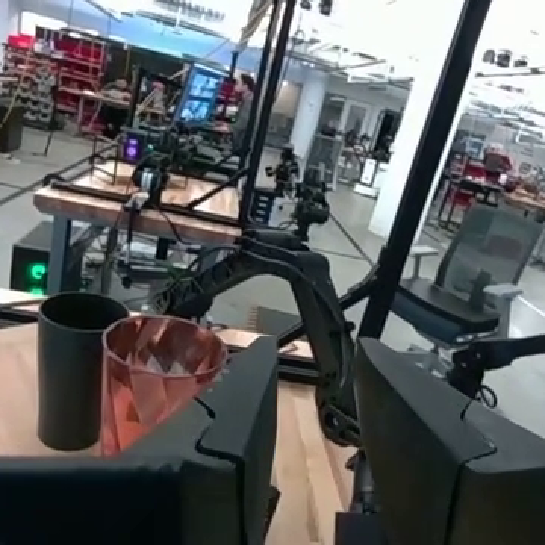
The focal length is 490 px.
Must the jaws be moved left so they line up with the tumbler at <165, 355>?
Yes
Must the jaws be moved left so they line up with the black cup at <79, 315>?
Yes
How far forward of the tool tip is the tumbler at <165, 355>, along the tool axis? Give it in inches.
Around 9.7 in forward.
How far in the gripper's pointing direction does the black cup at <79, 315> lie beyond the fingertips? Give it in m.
Around 0.317 m to go.
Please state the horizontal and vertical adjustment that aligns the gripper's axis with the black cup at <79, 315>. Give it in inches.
It's 7.7 in left and 5.3 in down in the gripper's frame.
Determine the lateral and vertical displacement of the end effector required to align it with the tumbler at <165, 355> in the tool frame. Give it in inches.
To center the tumbler at <165, 355> on the tool axis, the gripper moves 4.0 in left and 5.3 in down.
